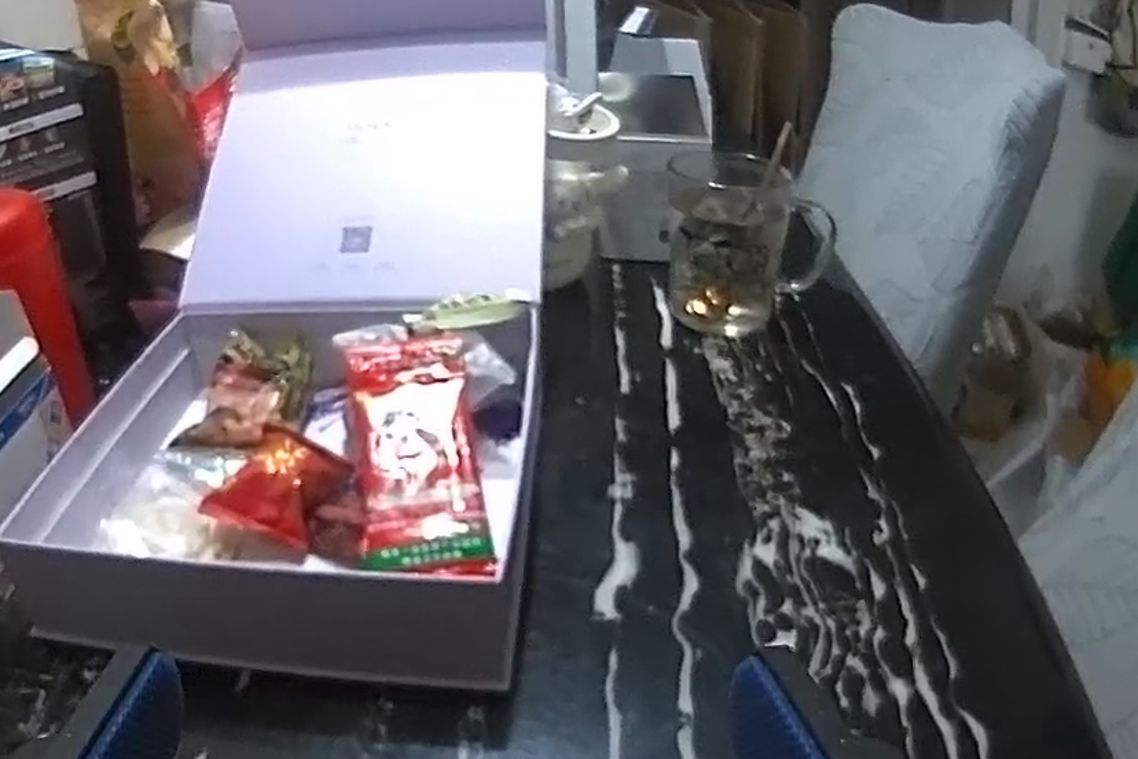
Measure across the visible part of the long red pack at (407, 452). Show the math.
Physical size ≈ 5.5 cm
Opposite edges: (353, 456), (473, 449)
Apparent size = √((473 − 353)² + (456 − 449)²) = 120 px
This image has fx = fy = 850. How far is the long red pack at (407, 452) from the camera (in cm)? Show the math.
Depth = focal length × physical size / apparent size = 850 × 5.5 / 120 = 39.0 cm
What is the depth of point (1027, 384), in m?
1.513
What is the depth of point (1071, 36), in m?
1.422
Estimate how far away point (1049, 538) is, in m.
0.540
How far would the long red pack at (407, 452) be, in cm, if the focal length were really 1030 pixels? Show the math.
Depth = focal length × physical size / apparent size = 1030 × 5.5 / 120 = 47.2 cm
